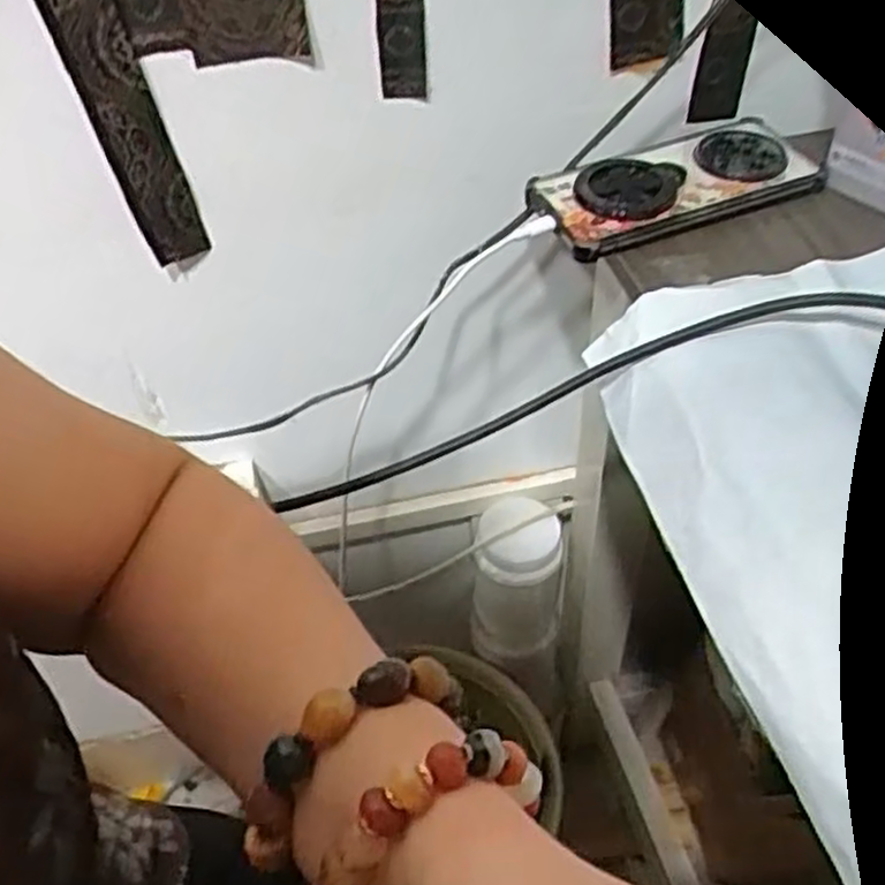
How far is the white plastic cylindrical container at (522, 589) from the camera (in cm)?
82.0
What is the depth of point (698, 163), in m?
0.527
